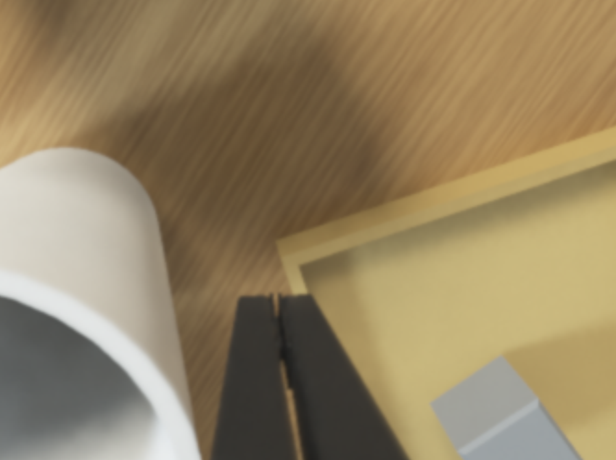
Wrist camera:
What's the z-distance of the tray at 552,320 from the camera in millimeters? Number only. 207
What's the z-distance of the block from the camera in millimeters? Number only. 187
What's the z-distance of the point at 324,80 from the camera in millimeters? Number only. 187
